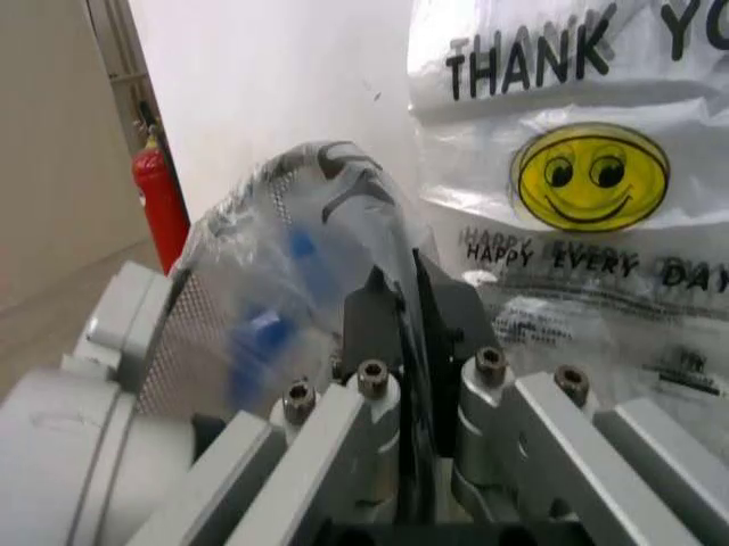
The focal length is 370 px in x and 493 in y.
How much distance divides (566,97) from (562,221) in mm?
77

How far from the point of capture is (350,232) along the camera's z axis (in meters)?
0.13

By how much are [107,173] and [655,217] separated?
238.5 cm

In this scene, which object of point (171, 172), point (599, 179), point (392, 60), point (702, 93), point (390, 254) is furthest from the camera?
point (171, 172)

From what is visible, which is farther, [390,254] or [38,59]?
[38,59]

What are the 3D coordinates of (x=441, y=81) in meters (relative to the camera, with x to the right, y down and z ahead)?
(0.077, -0.140, 0.355)

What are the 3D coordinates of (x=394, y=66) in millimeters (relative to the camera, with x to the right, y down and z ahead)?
(40, -188, 441)

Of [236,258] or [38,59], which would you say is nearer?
[236,258]

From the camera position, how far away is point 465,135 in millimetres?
364

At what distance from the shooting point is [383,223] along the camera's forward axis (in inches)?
4.63

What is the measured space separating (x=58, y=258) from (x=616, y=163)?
7.559 ft

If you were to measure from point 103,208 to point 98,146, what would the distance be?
24.9 centimetres

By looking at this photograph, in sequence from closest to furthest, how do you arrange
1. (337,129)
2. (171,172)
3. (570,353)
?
(570,353), (337,129), (171,172)

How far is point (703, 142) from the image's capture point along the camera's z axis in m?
0.26

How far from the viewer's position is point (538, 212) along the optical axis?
334 millimetres

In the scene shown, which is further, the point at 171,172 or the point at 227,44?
the point at 171,172

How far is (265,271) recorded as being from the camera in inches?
6.97

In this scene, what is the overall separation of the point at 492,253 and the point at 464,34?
0.517 ft

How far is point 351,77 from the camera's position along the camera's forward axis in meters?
0.48

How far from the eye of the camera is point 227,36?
1.921ft

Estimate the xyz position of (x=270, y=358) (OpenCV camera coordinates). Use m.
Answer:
(-0.045, 0.031, 0.182)

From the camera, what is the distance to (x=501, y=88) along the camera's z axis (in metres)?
0.33

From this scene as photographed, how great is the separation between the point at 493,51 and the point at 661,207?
0.532 feet
